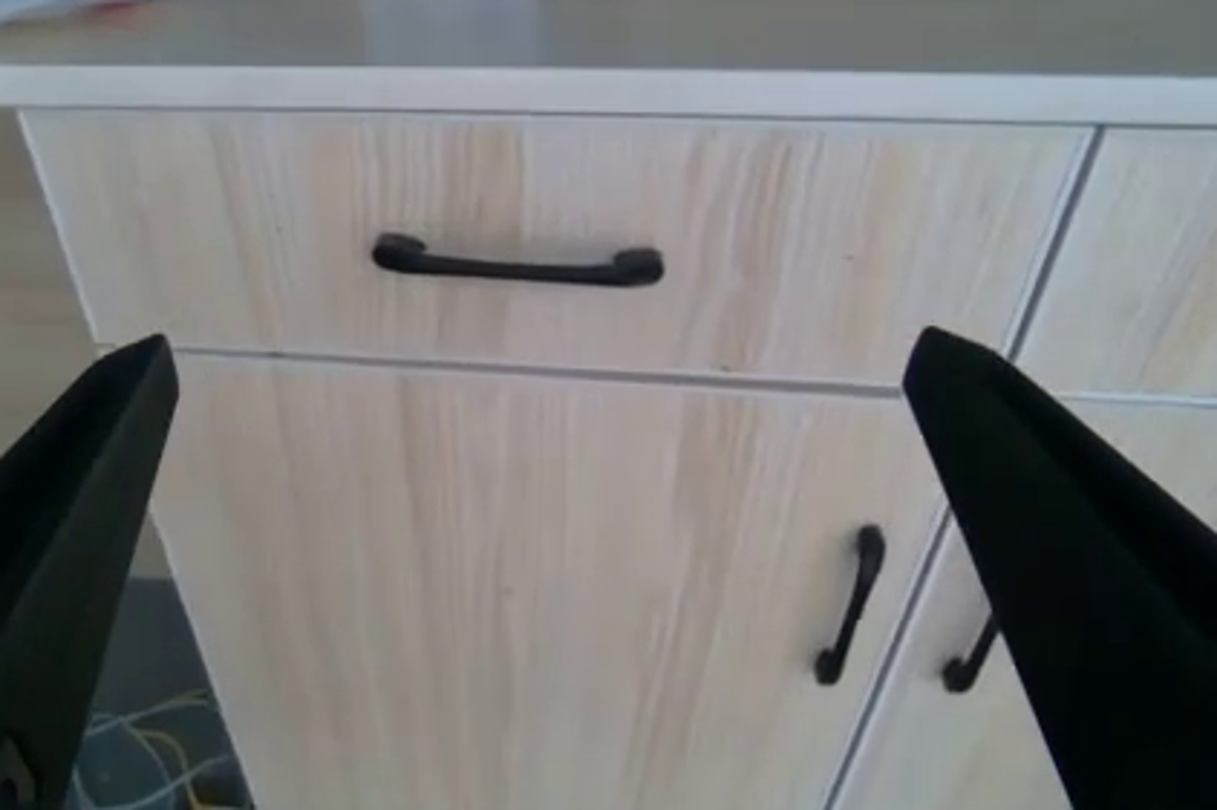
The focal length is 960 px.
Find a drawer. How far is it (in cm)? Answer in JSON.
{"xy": [840, 237], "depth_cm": 41.6}
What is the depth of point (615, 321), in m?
0.45
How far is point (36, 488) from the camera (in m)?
0.09
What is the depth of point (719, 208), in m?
0.41
